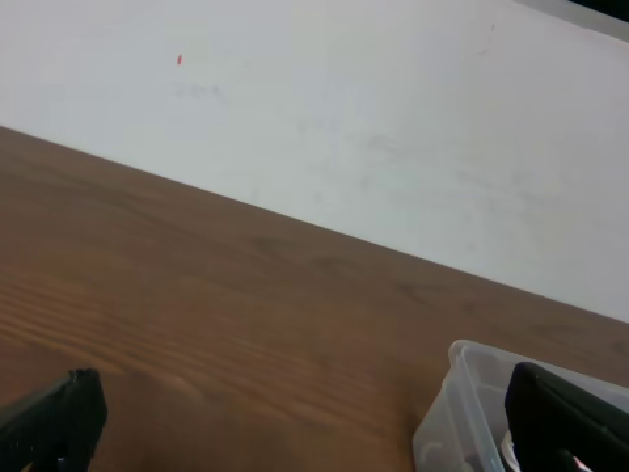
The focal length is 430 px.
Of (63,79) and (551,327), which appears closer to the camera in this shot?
(63,79)

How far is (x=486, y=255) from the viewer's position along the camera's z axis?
655mm

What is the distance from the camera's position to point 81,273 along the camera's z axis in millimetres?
393

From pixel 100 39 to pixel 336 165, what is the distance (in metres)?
0.349

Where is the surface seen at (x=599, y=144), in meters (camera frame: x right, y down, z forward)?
(0.375, -0.120, 0.574)

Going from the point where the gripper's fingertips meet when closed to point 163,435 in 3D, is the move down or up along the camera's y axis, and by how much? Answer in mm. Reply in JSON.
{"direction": "down", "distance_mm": 103}

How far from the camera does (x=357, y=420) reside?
354 millimetres

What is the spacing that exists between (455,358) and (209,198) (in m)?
0.411

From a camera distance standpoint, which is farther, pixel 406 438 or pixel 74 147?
pixel 74 147

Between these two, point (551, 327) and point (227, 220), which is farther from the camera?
point (551, 327)

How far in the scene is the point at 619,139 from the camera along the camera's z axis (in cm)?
57.0

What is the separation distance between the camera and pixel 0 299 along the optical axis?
0.335m

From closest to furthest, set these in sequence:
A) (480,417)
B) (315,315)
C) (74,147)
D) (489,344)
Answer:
1. (480,417)
2. (315,315)
3. (489,344)
4. (74,147)

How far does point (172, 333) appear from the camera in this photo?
0.366 meters

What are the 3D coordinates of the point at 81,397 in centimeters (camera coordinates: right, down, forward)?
(-4.8, 3.3, 8.4)

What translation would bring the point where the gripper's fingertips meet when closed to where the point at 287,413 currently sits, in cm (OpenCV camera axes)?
(-1.7, 10.7, 24.2)

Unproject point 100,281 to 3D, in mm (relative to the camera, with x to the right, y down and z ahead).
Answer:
(-203, 43, 392)

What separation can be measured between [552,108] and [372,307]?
345mm

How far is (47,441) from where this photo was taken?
7.3 cm

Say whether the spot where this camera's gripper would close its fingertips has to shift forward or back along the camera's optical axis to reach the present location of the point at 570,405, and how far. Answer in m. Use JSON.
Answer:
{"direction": "back", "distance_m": 0.019}

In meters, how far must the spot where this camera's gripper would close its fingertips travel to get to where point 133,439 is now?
0.238

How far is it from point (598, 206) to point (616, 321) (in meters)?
0.216

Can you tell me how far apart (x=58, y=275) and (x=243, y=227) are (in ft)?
0.781

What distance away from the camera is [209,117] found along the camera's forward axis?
1.881 ft

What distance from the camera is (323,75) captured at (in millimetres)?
544

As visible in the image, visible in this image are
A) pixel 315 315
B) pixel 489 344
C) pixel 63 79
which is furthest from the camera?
pixel 63 79

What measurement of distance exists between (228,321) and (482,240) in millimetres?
416
